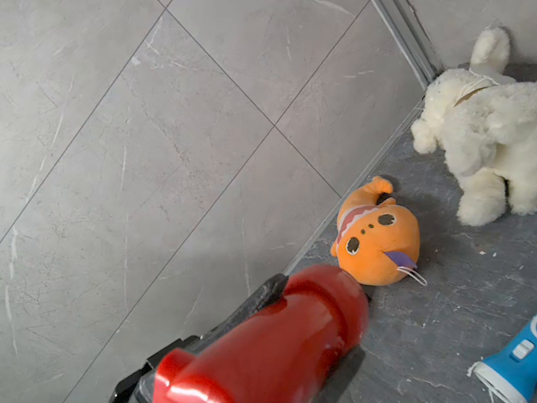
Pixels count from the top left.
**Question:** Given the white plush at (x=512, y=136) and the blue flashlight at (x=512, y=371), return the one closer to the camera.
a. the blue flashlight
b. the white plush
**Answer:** a. the blue flashlight

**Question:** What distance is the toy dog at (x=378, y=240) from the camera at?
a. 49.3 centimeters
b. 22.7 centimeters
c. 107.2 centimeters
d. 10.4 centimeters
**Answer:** a. 49.3 centimeters

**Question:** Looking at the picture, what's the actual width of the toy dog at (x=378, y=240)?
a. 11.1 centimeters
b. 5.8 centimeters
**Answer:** a. 11.1 centimeters

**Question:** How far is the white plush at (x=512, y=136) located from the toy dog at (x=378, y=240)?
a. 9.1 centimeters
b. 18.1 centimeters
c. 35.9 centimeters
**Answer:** b. 18.1 centimeters

